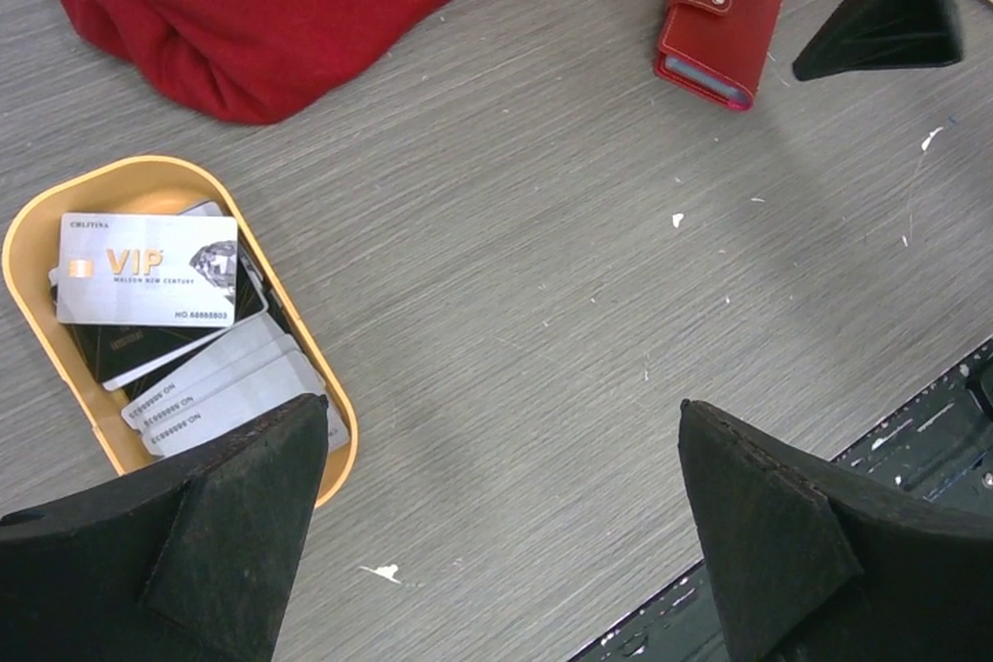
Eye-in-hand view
- In standard image coordinates, is the x value of the tan tray at pixel (148, 185) greater than half the image width?
= no
- Suppose a robot drags the card holder at pixel (716, 31) a little to the left. Relative to the image, is that away from the centre or toward the centre?
= toward the centre
